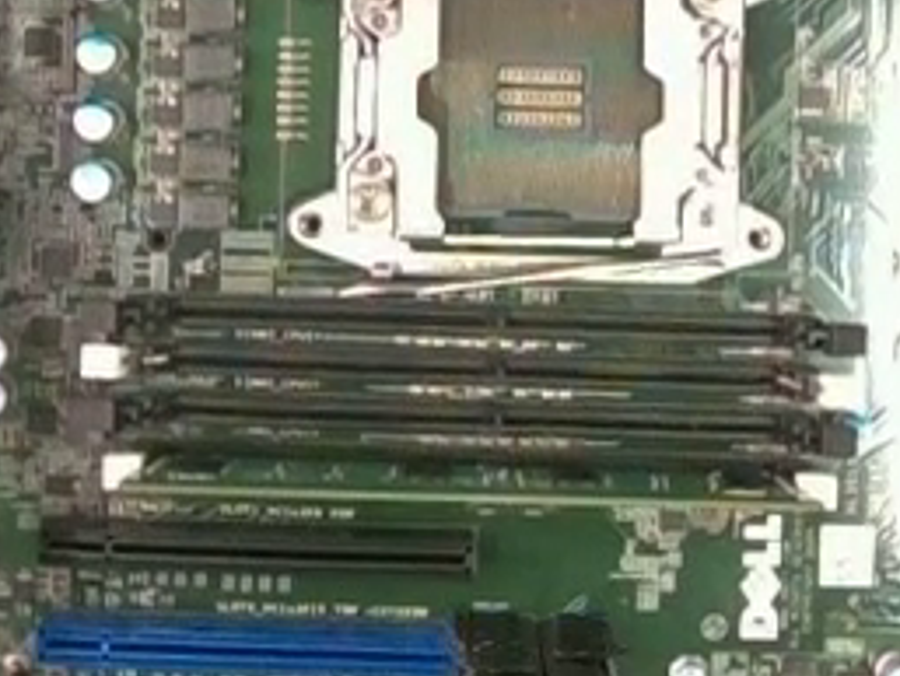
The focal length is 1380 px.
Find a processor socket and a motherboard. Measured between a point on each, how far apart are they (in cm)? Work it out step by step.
Processor socket: pixel (537, 64), depth: about 29.1 cm
Motherboard: pixel (460, 127), depth: about 29.0 cm
Gap across the image: about 2.1 cm
Depth gap = 29.1 - 29.0 = 0.1 cm
Distance = sqrt(gap across the image^2 + depth gap^2) = sqrt(2.1^2 + 0.1^2) = 2.1 cm
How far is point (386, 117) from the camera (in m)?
0.288
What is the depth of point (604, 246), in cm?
29.0
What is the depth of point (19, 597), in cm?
29.3
